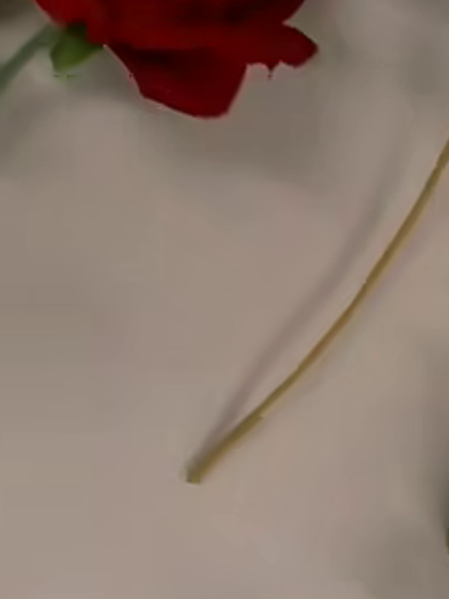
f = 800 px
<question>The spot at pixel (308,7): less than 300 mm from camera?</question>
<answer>Yes</answer>
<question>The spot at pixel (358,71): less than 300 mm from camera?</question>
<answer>Yes</answer>
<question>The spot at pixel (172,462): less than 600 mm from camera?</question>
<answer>Yes</answer>
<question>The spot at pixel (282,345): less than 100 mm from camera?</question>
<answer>No</answer>
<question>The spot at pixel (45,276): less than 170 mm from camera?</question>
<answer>No</answer>
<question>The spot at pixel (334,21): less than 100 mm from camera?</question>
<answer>No</answer>
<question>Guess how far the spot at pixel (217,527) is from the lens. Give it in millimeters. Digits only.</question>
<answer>282</answer>
